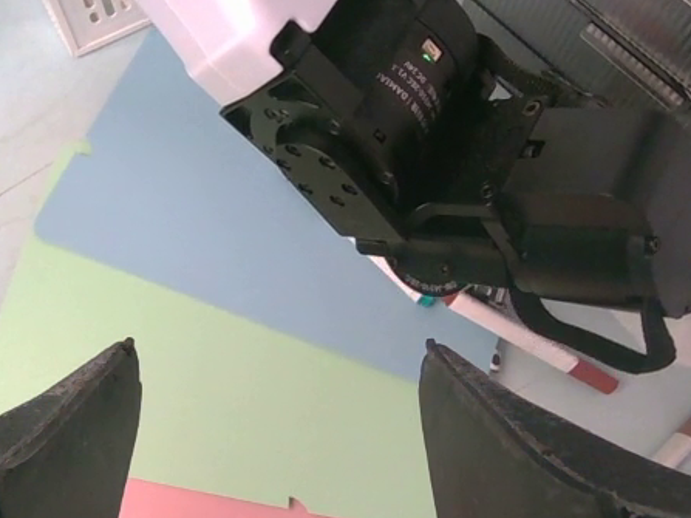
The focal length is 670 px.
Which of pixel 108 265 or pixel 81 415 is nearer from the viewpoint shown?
pixel 81 415

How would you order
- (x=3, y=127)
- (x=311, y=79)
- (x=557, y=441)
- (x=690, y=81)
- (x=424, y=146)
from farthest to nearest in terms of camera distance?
(x=3, y=127)
(x=690, y=81)
(x=424, y=146)
(x=311, y=79)
(x=557, y=441)

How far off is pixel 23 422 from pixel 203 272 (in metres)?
0.338

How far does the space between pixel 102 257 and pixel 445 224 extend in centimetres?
26.1

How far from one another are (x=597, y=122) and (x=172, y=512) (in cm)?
30.1

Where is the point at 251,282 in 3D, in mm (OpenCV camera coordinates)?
(-62, 15, 427)

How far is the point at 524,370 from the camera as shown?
0.428 m

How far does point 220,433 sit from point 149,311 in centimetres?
9.1

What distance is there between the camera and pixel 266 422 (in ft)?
1.290

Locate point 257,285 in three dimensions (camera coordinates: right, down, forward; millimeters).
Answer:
(-58, 17, 426)

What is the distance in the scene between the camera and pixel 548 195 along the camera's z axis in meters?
0.219

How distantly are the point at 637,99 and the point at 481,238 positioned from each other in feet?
0.726

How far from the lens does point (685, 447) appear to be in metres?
0.411

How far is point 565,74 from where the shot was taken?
0.441 metres

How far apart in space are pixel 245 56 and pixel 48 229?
0.283 m

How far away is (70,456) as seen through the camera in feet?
0.311

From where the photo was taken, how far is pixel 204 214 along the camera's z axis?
444mm

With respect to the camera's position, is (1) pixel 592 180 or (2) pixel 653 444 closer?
(1) pixel 592 180

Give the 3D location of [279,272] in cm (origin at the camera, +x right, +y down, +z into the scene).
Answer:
(-4.4, 0.9, 43.0)

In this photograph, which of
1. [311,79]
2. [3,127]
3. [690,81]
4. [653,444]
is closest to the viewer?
[311,79]

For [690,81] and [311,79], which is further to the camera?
[690,81]

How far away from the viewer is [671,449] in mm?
412

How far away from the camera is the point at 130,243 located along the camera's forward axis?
0.432 m
